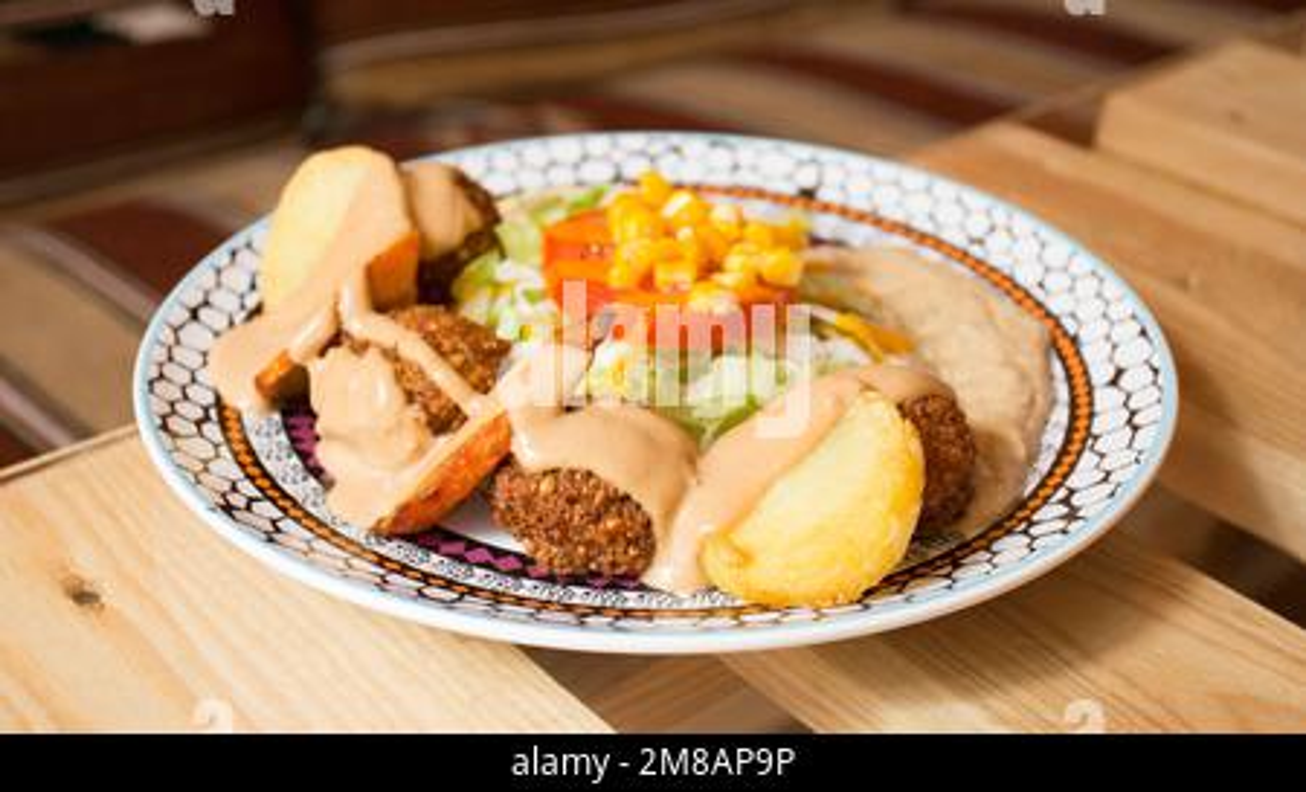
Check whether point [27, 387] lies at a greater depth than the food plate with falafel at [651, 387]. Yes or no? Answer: yes
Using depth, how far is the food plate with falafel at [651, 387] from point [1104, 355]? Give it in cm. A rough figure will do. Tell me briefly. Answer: approx 13 centimeters
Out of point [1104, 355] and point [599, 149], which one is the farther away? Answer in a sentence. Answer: Point [599, 149] is deeper.
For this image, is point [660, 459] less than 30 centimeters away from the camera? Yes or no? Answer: no
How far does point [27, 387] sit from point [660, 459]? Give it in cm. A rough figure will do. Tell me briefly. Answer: Close to 29 centimeters.
